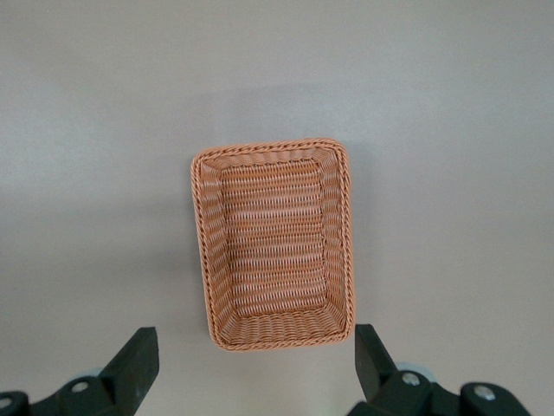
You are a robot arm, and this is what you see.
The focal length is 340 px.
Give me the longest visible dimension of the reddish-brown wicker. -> ~33.9cm
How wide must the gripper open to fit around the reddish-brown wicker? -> ~24.2cm
